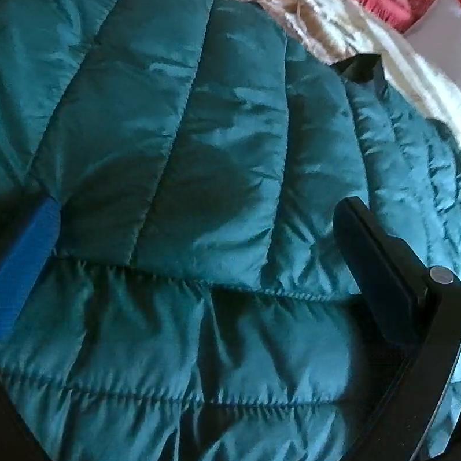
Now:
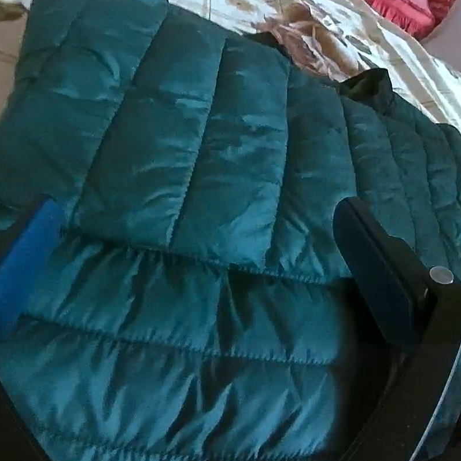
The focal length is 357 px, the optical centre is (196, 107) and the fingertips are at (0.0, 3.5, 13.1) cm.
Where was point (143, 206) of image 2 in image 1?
[99, 209]
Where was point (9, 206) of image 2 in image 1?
out of view
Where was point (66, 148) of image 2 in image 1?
[6, 124]
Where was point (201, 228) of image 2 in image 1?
[175, 237]
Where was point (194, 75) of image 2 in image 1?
[175, 34]
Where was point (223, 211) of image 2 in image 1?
[206, 215]
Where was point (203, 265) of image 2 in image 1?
[180, 284]
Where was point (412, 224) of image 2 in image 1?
[424, 229]
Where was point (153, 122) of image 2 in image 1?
[119, 95]
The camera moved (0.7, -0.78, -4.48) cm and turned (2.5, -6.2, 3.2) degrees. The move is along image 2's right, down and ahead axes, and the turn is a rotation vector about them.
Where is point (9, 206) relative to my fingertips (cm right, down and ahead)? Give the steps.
Same point in image 1: out of view, so can't triangulate
Estimated depth ≈ 13.9 cm
Right of the camera ≈ -8.3 cm
Down from the camera ≈ 4.4 cm
Offset = (right, down, depth) − fingertips = (-8.3, 4.4, 13.9) − (0.0, 3.5, 13.1) = (-8.3, 0.9, 0.8) cm
Between the fingers? no
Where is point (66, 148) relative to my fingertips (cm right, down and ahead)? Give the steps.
Same point in image 1: (6, 124)
Lens distortion: too large to triangulate
Estimated depth ≈ 16.0 cm
Right of the camera ≈ -6.1 cm
Down from the camera ≈ 2.0 cm
Offset = (right, down, depth) − fingertips = (-6.1, 2.0, 16.0) − (0.0, 3.5, 13.1) = (-6.1, -1.5, 2.9) cm
Between the fingers? no
